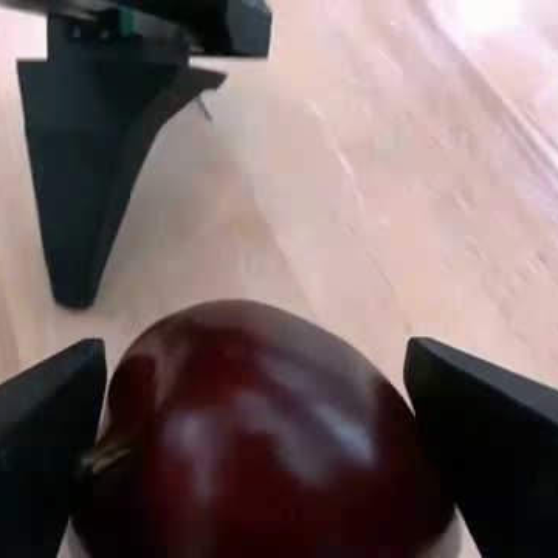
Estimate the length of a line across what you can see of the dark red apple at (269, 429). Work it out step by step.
Actual size ~ 5.6 cm
Edges: (107, 429), (416, 429)
Apparent size = 416 - 107 = 309 px
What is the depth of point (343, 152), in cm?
18.0
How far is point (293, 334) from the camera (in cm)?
9.6
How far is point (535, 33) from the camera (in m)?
0.221
